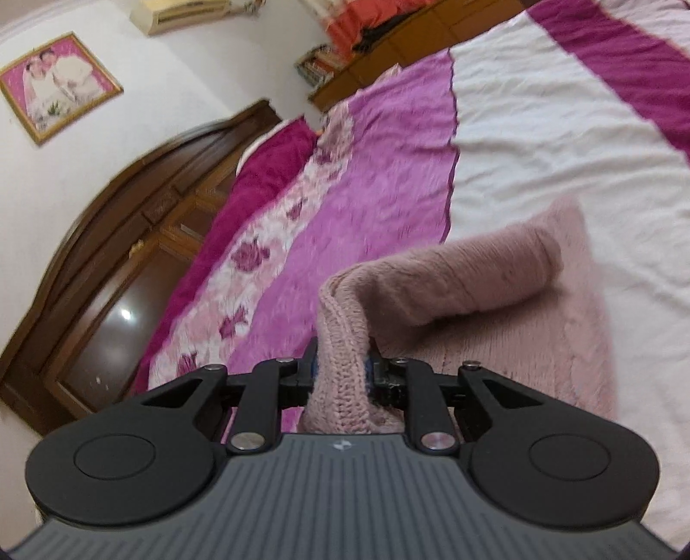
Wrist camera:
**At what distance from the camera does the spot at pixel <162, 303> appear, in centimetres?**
roughly 102.1cm

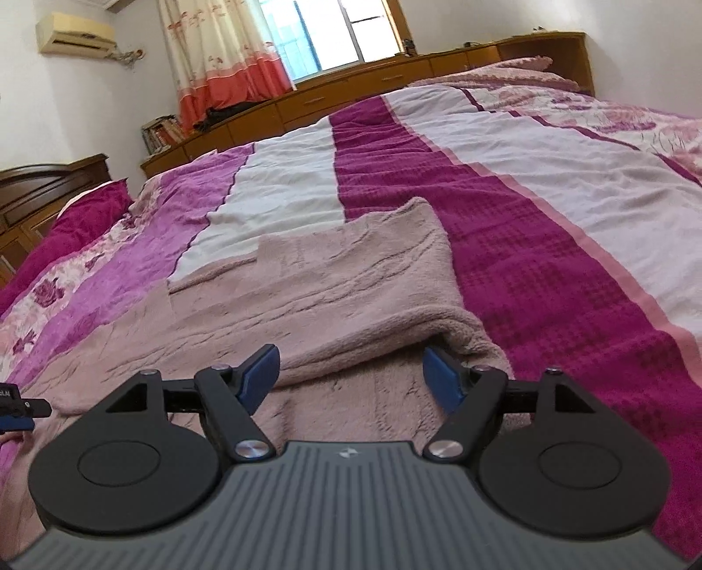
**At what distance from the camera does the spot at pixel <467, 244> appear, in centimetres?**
roughly 25.2cm

